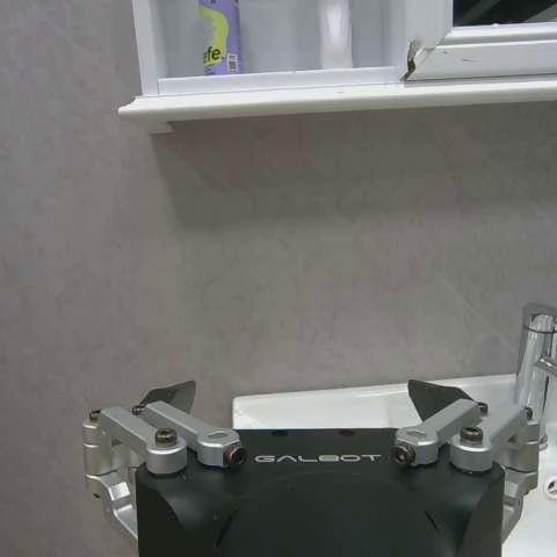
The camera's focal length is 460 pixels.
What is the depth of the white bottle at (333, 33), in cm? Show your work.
Physical size ≈ 3.3 cm
Edges: (321, 34), (351, 33)
Apparent size = √((351 - 321)² + (34 - 33)²) = 30 px
Depth = focal length × physical size / apparent size = 460 × 3.3 / 30 = 50.6 cm
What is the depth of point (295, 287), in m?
0.626
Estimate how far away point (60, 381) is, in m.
0.642
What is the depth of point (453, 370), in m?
0.662
